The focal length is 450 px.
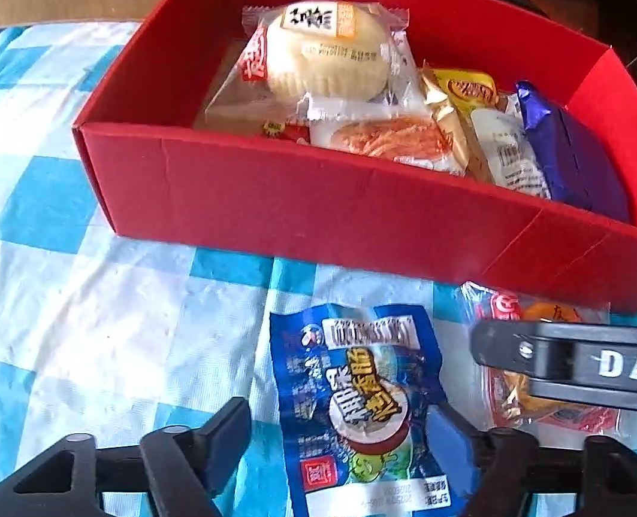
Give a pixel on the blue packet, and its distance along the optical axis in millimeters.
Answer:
(364,417), 154 millimeters

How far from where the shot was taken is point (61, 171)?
8.16 inches

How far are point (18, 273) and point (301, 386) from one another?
5.56 inches

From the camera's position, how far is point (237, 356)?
17.5cm

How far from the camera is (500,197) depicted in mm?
146

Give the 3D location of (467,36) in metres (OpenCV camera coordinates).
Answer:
(0.098, -0.155, 0.269)

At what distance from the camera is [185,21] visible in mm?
210

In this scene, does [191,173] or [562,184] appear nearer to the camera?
[191,173]

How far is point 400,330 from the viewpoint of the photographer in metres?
0.180

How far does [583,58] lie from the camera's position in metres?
0.263

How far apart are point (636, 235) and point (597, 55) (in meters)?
0.191

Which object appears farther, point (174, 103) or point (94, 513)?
point (174, 103)

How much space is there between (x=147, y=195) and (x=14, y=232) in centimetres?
8.7

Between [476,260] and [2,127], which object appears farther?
[2,127]

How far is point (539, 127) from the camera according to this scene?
0.216m

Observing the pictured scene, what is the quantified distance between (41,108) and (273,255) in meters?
0.182

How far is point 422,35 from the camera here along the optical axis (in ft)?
0.899

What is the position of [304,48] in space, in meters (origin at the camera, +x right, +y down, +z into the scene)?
(-0.007, -0.084, 0.165)
